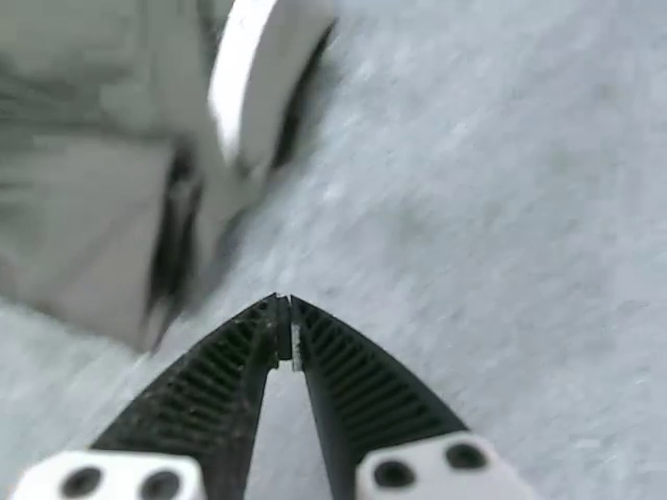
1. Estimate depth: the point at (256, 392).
105 millimetres
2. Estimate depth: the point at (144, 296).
188 millimetres
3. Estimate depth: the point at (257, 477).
213 millimetres
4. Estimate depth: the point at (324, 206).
190 millimetres
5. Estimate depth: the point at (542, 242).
207 millimetres
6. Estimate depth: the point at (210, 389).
95 millimetres
